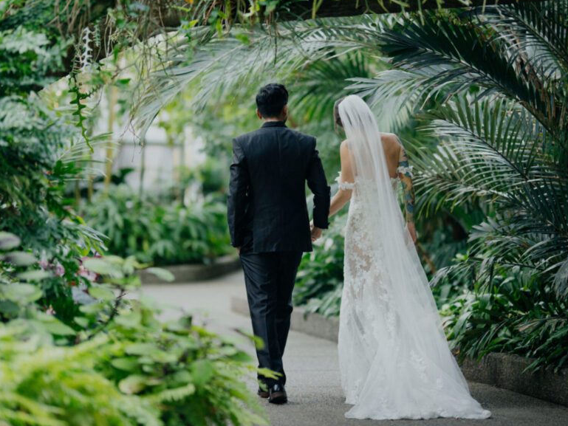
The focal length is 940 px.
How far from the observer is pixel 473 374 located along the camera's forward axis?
7237mm

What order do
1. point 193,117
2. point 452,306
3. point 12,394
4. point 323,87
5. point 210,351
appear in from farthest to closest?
point 193,117 > point 323,87 > point 452,306 > point 210,351 > point 12,394

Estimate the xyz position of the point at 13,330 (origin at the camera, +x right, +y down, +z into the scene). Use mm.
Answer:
(-1038, 451, 3649)

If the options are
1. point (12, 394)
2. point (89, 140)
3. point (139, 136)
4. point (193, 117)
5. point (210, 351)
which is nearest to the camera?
point (12, 394)

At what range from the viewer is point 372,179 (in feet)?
21.2

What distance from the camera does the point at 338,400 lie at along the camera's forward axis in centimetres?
631

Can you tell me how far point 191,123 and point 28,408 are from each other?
14.0 metres

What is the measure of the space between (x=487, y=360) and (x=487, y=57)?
226cm

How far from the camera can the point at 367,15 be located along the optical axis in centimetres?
744

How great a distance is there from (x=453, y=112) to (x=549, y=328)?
1.69 metres

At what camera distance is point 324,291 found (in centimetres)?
1144

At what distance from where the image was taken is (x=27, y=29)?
4.59 meters

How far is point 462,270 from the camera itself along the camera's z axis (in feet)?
22.2

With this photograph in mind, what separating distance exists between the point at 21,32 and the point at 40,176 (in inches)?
26.9

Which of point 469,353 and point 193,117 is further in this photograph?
point 193,117

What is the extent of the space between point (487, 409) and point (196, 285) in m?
12.1

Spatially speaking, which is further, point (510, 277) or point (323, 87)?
point (323, 87)

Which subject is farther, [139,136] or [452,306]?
[452,306]

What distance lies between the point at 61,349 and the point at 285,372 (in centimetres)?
443

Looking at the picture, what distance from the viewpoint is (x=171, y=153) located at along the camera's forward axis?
2722cm

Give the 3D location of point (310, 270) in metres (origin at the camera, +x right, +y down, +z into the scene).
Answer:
(0.33, 0.71, 11.58)

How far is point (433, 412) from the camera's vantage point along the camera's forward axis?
557cm

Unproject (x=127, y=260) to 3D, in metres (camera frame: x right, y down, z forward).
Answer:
(-0.73, 0.22, 4.42)
